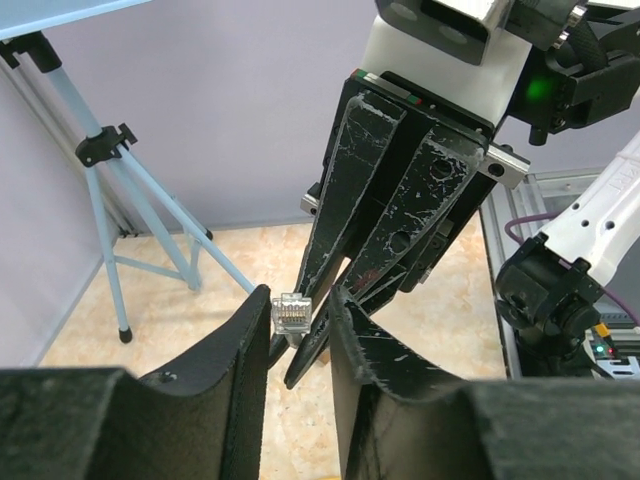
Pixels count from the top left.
the spot at (445, 282) distance from viewpoint - 62.1 centimetres
the spot at (605, 328) camera distance - 51.8 centimetres
camera proximity the spot at (638, 353) vs the spot at (22, 349) - the spot at (638, 353)
which farther the spot at (406, 191) or the spot at (120, 64) - the spot at (120, 64)
the spot at (605, 328) to the spot at (445, 282) straight line - 19.3 centimetres
